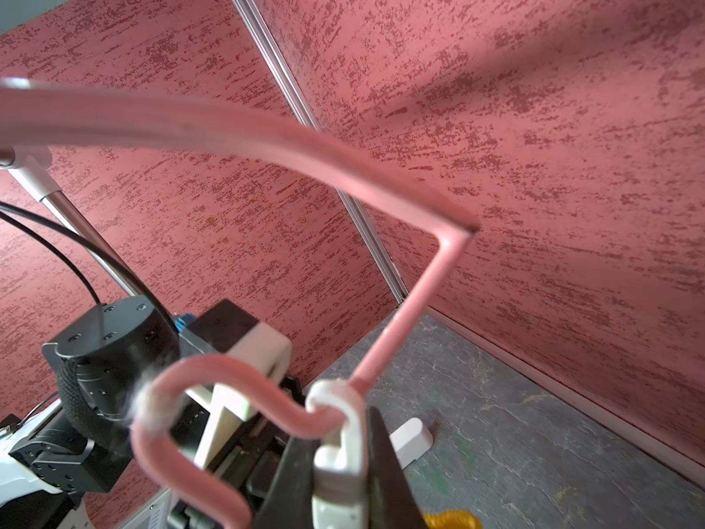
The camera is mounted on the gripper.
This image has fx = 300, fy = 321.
| point (425, 64) depth from viewpoint | 339 millimeters |
| nearer the camera, point (467, 301) or point (384, 83) | Point (384, 83) |
| direct distance point (384, 83)–point (635, 126) | 297 millimeters |
| lens-to-point (630, 509) distance | 363 millimeters |
| point (519, 366) depth | 560 millimeters |
| point (215, 42)/point (635, 126) farther from lens | Point (215, 42) |
| true distance point (215, 42) to point (467, 301) | 767 millimeters |
